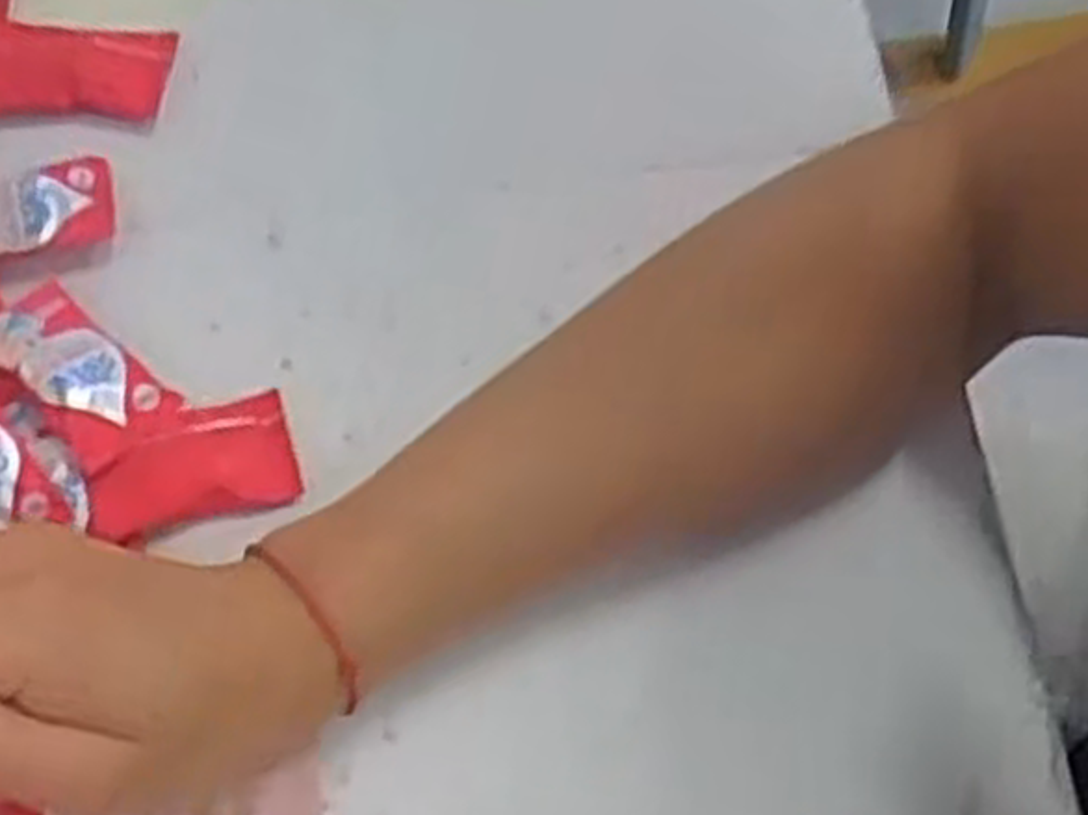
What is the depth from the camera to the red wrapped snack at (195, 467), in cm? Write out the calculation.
Edge pixels: (88, 495), (292, 441)
Actual size across the line of sight: about 6.0 cm
Size in the image = sqrt((292 - 88)^2 + (495 - 441)^2) = 211 px
Focal length: about 1450 px
Depth = focal length * actual size / size in the image = 1450 * 6.0 / 211 = 41.2 cm
